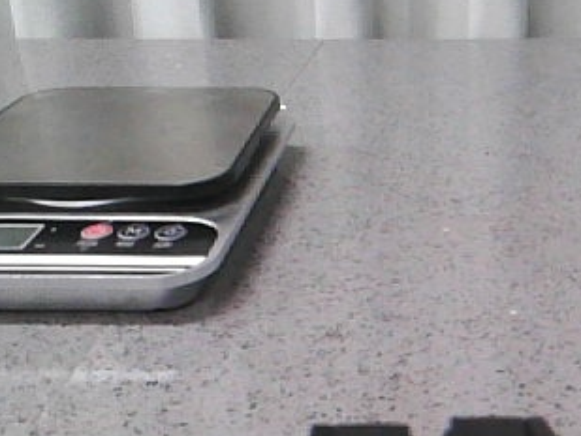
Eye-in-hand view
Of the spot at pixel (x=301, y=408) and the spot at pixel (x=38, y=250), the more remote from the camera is the spot at pixel (x=38, y=250).
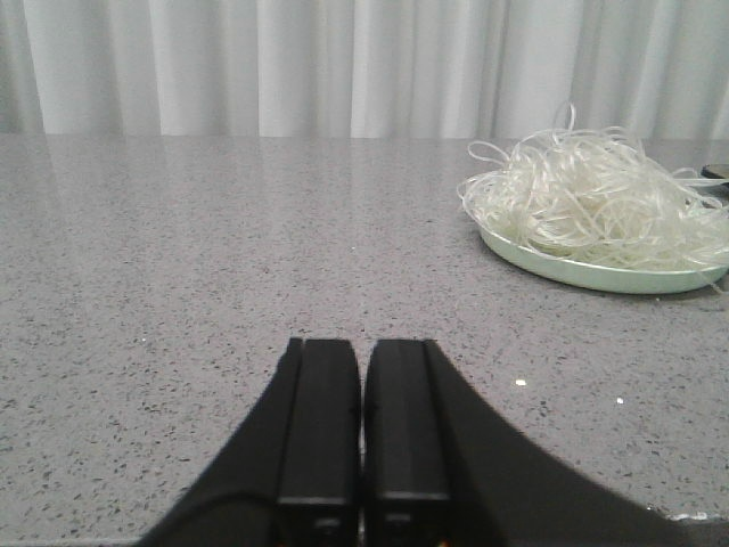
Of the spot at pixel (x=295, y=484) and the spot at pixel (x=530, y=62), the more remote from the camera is the spot at pixel (x=530, y=62).
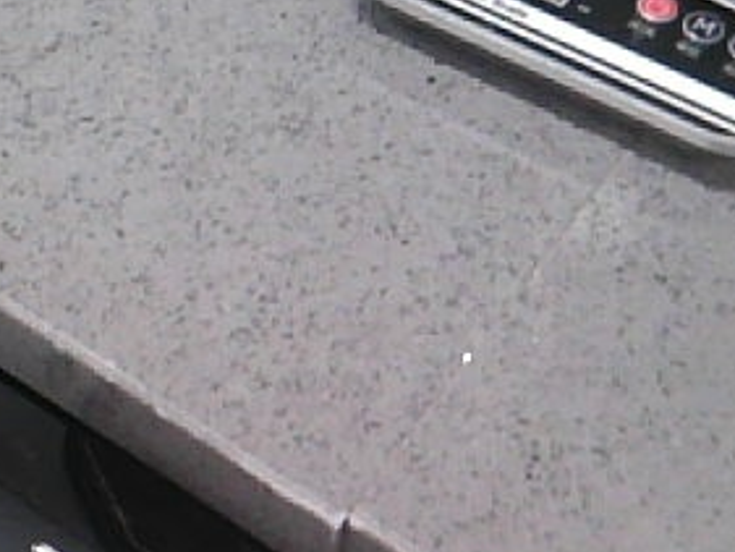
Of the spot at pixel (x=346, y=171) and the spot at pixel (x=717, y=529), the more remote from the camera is the spot at pixel (x=346, y=171).
